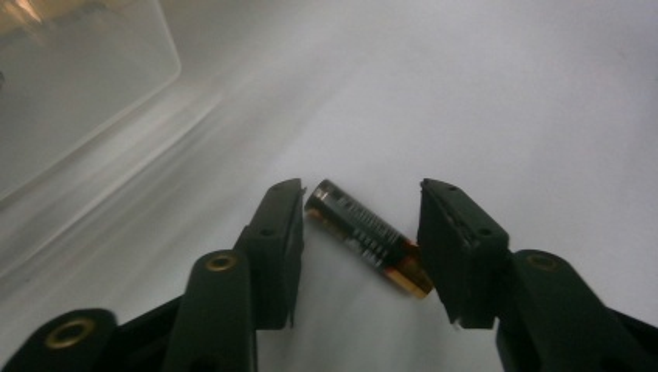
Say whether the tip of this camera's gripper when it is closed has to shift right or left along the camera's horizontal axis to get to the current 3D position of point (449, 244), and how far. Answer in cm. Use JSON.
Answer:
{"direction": "right", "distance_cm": 1.8}

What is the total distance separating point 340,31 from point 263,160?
76 mm

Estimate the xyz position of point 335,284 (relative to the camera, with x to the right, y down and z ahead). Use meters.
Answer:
(0.002, 0.033, 0.114)

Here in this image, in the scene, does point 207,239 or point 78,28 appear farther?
point 78,28

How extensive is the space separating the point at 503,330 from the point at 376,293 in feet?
0.167

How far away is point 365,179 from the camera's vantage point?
130 mm

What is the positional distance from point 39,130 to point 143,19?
0.211 feet

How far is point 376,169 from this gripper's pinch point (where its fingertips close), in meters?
0.025

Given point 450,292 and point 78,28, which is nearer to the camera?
point 450,292

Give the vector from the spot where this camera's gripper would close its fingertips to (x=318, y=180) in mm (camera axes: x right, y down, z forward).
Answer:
(-13, -10, 14)

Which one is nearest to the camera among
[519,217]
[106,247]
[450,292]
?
[450,292]

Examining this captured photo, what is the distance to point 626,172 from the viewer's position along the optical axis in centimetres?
14.4

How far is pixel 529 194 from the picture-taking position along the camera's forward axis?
0.136m

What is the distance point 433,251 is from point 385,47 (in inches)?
4.27

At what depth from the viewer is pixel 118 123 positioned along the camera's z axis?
12.8 centimetres

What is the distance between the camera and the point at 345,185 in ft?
0.421

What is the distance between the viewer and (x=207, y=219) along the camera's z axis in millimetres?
118

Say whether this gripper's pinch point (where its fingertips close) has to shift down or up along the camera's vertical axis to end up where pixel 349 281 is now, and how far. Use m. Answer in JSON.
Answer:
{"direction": "down", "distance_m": 0.025}

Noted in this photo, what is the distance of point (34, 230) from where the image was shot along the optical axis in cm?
11.0

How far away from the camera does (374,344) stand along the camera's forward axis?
4.25 inches

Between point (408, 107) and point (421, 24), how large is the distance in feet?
0.172

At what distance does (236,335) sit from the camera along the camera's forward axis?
50 millimetres

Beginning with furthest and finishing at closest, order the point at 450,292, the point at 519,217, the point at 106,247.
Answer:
the point at 519,217 > the point at 106,247 > the point at 450,292

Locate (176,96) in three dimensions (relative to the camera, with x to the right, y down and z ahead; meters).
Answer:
(-0.062, -0.036, 0.135)

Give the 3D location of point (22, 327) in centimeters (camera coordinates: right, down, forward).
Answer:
(-9.1, 4.2, 9.9)

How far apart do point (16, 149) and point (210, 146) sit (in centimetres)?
6.7

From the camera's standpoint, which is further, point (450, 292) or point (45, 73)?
point (45, 73)
